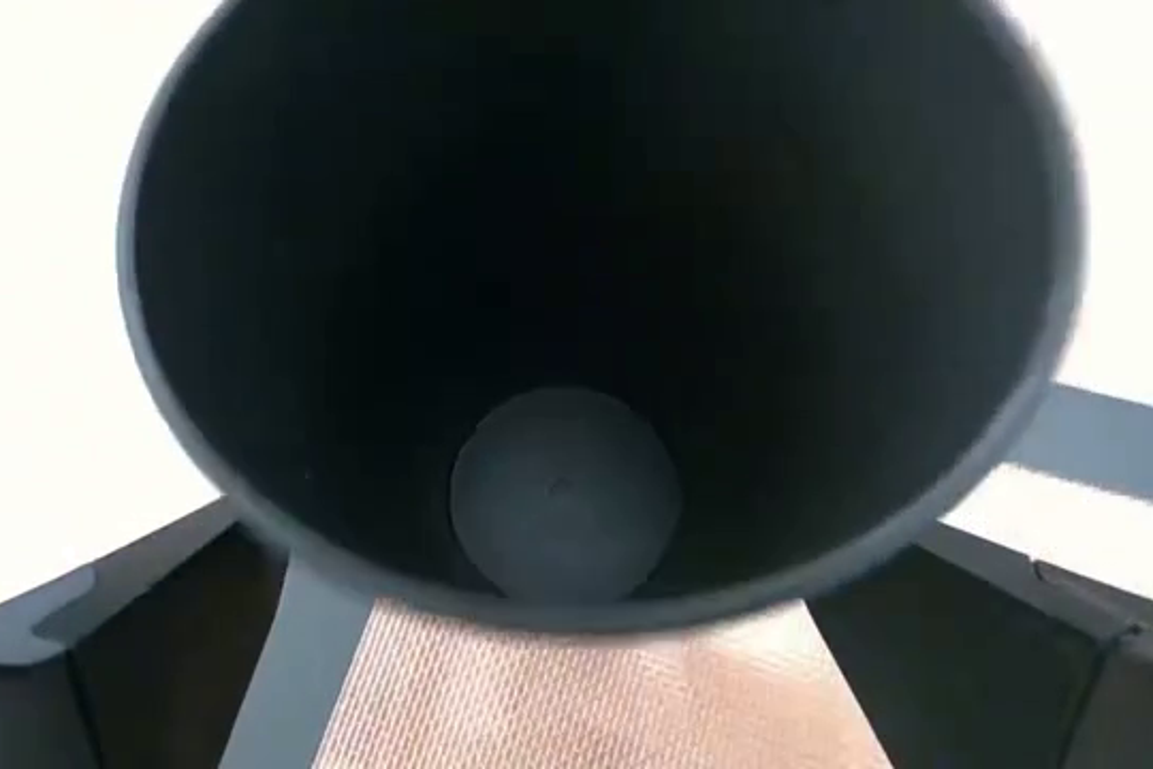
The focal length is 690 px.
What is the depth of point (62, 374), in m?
0.209
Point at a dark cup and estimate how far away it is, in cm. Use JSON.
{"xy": [601, 270], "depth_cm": 12.8}
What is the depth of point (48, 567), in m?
0.187
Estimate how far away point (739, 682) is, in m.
0.158
